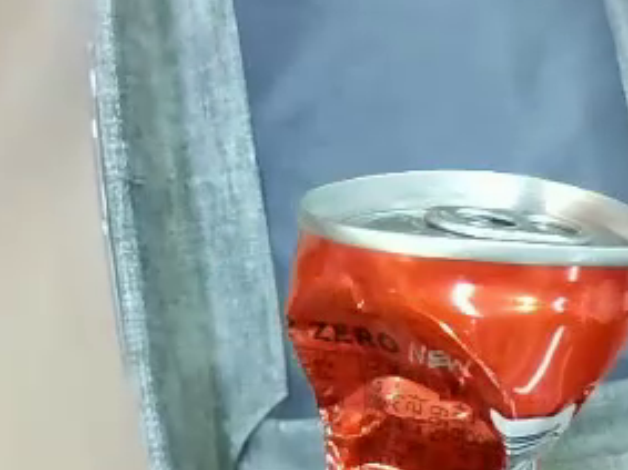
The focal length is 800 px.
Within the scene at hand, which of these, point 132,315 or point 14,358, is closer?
point 132,315

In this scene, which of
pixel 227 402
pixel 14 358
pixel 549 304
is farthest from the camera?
pixel 14 358

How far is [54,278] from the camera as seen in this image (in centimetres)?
35.8

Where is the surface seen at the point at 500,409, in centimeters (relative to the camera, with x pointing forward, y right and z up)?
(9.1, 2.2, -2.0)

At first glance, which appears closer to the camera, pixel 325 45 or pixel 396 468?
pixel 396 468

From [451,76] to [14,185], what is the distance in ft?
0.68

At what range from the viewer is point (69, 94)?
1.187ft

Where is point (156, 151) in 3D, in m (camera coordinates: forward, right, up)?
(0.308, -0.061, 0.033)

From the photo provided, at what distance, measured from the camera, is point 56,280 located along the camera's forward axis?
1.175 feet

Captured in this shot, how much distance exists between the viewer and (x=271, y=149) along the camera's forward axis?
336mm

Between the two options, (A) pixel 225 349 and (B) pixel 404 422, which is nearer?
(B) pixel 404 422

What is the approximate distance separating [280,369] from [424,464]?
0.762ft

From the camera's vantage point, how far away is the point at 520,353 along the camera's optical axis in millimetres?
89

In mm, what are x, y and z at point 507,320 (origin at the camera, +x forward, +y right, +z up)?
(89, 22, -9)

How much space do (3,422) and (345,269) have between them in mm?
318

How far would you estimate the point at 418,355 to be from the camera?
93 millimetres

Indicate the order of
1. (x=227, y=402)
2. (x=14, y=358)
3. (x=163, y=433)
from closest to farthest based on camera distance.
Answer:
(x=163, y=433) → (x=227, y=402) → (x=14, y=358)

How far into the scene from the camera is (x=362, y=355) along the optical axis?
9.6cm

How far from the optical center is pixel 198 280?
31.9 cm

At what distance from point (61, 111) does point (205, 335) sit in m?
0.13

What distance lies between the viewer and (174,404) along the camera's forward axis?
268 mm

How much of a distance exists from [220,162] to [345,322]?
0.808 ft

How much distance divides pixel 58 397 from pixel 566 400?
0.31 metres
